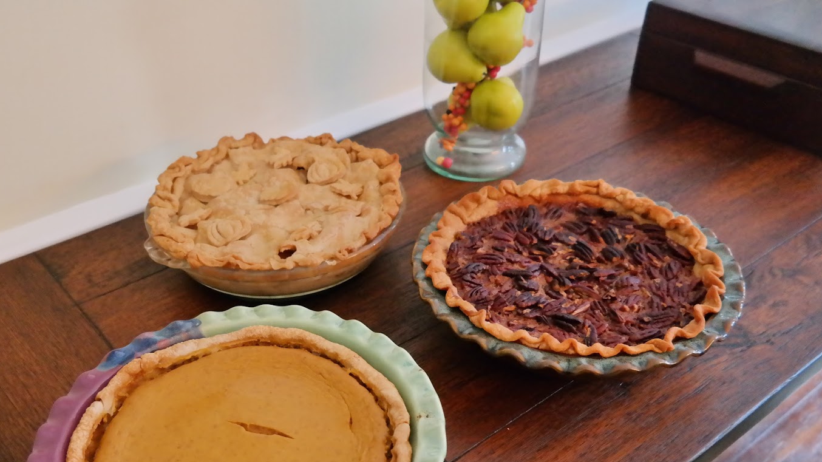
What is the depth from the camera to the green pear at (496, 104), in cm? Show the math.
Edges: (469, 105), (524, 105)
Physical size parallel to the image plane ≈ 8.2 cm
Size in the image = 524 - 469 = 55 px
Focal length ≈ 720 px
Depth = focal length × physical size / size in the image = 720 × 8.2 / 55 = 107.3 cm
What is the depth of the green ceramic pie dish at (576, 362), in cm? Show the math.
Edges: (414, 281), (744, 296)
Physical size parallel to the image plane ≈ 34.8 cm
Size in the image = √((744 - 414)² + (296 - 281)²) = 330 px
Depth = focal length × physical size / size in the image = 720 × 34.8 / 330 = 75.9 cm
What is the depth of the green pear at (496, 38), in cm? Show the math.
Edges: (506, 4), (506, 64)
Physical size parallel to the image plane ≈ 8.3 cm
Size in the image = 64 - 4 = 60 px
Depth = focal length × physical size / size in the image = 720 × 8.3 / 60 = 99.6 cm
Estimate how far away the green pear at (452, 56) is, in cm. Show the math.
Edges: (426, 66), (485, 66)
Physical size parallel to the image plane ≈ 8.5 cm
Size in the image = 485 - 426 = 59 px
Depth = focal length × physical size / size in the image = 720 × 8.5 / 59 = 103.7 cm
